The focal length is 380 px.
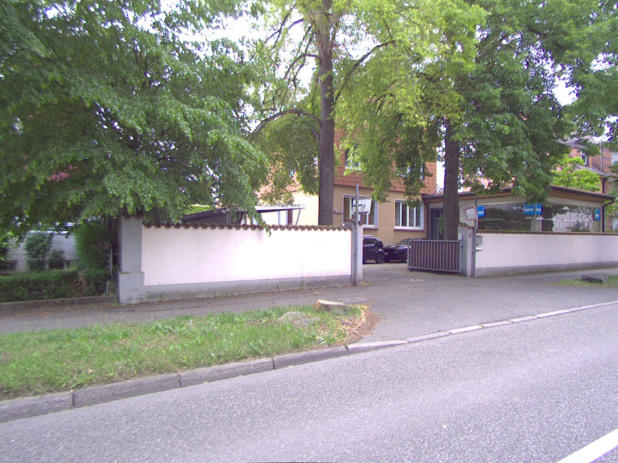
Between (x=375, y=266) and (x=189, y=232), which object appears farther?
(x=375, y=266)

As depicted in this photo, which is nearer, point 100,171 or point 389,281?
point 100,171

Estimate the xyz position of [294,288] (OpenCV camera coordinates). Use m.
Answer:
(-0.42, 1.53, 10.70)

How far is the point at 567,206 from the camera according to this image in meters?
27.6

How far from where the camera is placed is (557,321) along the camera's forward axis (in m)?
7.65

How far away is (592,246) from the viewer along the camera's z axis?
68.2 feet

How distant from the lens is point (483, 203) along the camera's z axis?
27.8m

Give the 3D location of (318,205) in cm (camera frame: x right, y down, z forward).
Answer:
(32, -86, 1291)

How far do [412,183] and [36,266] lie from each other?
18699mm

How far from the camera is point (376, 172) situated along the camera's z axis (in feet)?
58.1

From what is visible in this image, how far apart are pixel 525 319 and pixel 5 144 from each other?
11620 mm

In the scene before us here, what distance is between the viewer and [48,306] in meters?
7.60

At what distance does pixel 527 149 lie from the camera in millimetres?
12894

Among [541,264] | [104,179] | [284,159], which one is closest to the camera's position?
[104,179]

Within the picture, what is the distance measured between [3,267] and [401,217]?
24.9m

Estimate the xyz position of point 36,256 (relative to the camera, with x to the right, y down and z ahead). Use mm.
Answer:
(-12158, 1043, 16555)

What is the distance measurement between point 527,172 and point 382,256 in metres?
10.3

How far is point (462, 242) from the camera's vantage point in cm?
1494

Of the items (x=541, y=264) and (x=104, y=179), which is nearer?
(x=104, y=179)

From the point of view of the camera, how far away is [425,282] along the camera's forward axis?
12.4 m

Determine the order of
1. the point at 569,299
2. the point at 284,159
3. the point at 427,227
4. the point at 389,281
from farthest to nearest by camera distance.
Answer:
the point at 427,227
the point at 284,159
the point at 389,281
the point at 569,299

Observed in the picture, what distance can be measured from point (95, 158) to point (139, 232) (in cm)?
197

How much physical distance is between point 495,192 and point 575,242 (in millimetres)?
4989
